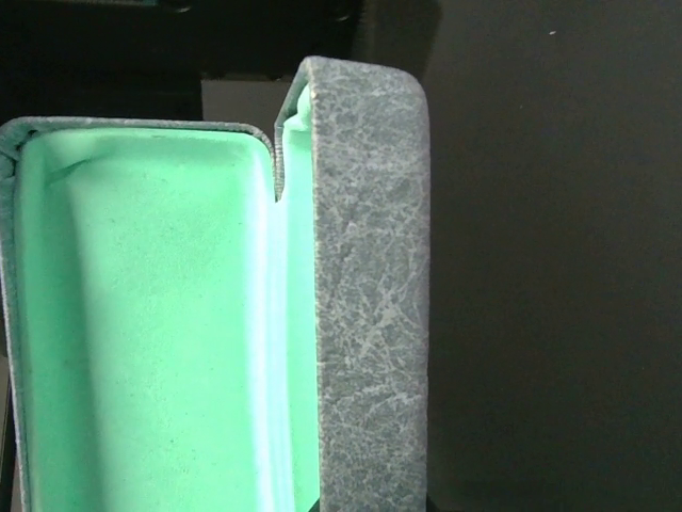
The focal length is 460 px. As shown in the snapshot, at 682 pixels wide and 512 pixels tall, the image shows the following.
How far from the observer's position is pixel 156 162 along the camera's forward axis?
0.421 feet

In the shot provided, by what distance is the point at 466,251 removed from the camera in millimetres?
375

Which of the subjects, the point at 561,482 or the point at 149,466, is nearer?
the point at 149,466

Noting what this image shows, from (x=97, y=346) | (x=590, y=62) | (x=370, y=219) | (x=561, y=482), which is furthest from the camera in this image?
(x=590, y=62)

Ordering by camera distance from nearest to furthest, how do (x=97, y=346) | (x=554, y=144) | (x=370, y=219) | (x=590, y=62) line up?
(x=370, y=219)
(x=97, y=346)
(x=554, y=144)
(x=590, y=62)

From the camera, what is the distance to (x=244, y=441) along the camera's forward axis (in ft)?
0.445

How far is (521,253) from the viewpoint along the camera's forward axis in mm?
371

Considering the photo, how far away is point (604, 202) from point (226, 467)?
38.2cm

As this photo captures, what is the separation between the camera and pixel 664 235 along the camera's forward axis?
1.218ft

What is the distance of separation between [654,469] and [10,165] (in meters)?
0.377

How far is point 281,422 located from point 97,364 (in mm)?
53

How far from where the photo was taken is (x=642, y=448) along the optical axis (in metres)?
0.299

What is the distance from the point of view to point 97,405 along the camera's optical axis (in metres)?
0.128

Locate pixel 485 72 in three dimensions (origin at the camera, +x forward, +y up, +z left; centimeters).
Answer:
(47.0, 19.1, -15.0)

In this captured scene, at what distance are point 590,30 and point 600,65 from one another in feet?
0.188

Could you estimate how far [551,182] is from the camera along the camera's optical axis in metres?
0.402

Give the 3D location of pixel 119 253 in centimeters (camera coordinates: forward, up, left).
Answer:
(12.9, 0.1, 6.0)

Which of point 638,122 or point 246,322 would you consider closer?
point 246,322

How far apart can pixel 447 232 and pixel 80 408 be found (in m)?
0.309

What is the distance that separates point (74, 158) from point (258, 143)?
1.87 inches

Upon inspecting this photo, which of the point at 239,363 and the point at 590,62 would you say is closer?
the point at 239,363

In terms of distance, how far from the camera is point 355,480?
0.062 meters

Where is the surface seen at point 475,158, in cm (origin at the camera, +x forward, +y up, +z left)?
(41.9, 9.0, -12.4)
